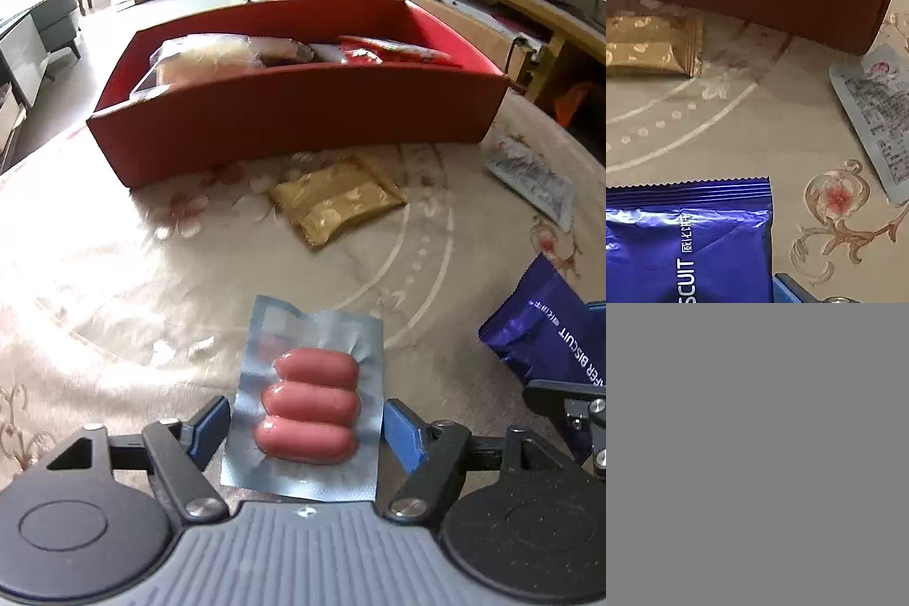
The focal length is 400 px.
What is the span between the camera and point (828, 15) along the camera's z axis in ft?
0.75

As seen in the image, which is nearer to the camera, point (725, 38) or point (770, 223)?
point (770, 223)

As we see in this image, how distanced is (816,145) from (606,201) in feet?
0.38

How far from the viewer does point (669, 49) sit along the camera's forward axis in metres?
0.23

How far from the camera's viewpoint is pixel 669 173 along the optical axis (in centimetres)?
19.8

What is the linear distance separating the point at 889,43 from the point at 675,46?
0.466 feet

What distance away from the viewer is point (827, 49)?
24.8cm

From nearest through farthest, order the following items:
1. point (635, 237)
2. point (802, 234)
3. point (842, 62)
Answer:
point (635, 237) → point (802, 234) → point (842, 62)

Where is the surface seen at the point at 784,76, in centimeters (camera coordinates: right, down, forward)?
(1.7, -4.5, 23.5)

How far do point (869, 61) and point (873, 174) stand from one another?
0.237 feet

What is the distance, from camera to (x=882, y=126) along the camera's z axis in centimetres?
21.4

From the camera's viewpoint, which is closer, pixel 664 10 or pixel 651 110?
pixel 651 110

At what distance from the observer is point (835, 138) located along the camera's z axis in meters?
0.22

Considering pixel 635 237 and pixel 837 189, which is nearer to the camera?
pixel 635 237

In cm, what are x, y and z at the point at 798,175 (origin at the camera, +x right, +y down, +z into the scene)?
(2.1, 1.2, 20.4)

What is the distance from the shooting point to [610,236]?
0.434ft

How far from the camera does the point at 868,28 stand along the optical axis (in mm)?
225

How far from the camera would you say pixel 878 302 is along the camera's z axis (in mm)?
176

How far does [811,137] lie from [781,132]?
17mm

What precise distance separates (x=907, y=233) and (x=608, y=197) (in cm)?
14.7

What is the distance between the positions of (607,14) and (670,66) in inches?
2.93

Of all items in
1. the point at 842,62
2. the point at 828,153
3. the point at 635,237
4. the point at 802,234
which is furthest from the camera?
the point at 842,62

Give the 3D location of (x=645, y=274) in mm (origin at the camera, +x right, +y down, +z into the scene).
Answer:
(-38, 42, 127)
